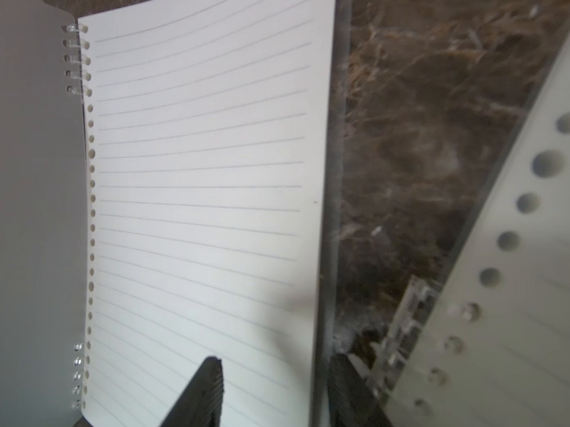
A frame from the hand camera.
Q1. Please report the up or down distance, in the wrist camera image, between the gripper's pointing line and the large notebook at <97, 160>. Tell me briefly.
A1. A correction of 2.7 centimeters up.

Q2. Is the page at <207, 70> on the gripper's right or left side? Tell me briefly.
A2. left

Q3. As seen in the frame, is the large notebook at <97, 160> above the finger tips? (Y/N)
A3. Y.

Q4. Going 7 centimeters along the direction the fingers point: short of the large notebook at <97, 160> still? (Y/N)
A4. Y

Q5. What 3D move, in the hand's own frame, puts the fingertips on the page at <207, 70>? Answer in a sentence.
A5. The gripper should go 3.5 centimeters left, 8.1 centimeters up and 9.2 centimeters forward.

